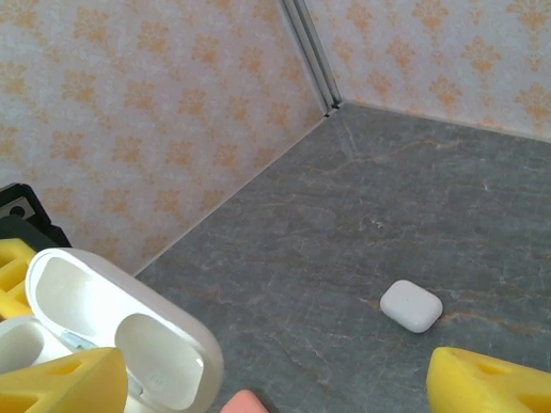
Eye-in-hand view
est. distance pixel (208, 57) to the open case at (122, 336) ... 716 millimeters.
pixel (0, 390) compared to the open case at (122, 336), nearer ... Pixel (0, 390).
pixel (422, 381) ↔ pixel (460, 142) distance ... 361 millimeters.
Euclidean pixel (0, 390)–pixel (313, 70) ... 854 millimeters.
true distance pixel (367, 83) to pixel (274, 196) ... 290 millimeters.
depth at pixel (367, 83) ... 788 millimeters.
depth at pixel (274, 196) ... 705 millimeters.
